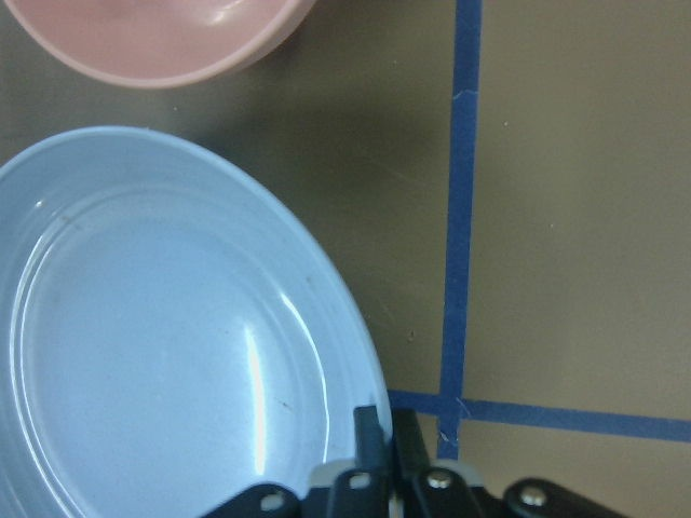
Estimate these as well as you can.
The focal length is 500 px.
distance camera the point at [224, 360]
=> The depth at the point at [224, 360] is 19.3 centimetres.
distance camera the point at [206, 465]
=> The depth at the point at [206, 465] is 20.0 centimetres.
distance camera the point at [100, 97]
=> The depth at the point at [100, 97] is 23.4 centimetres.
